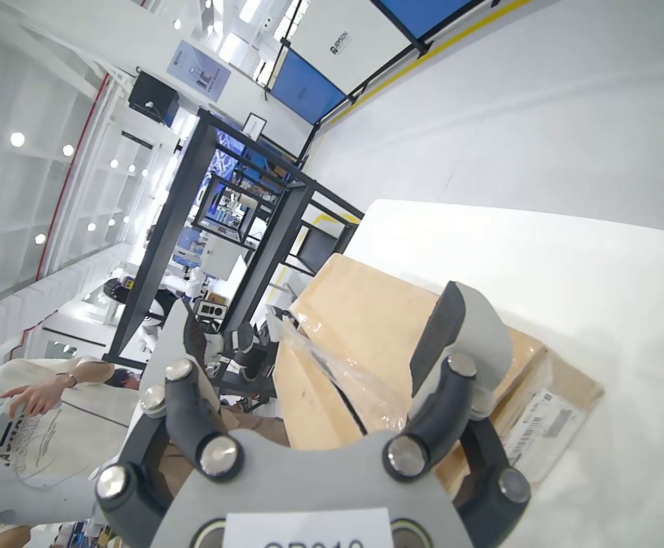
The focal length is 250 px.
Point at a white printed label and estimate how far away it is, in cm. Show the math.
Position in the image: (346, 528)
Opposite edges: (225, 528), (390, 528)
Size in pixels = 390 - 225 = 165 px
Physical size: about 3.0 cm
Depth = focal length * physical size / size in pixels = 250 * 3.0 / 165 = 4.5 cm
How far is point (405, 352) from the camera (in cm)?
20.2
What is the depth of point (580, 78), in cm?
85.0
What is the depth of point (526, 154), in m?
0.938
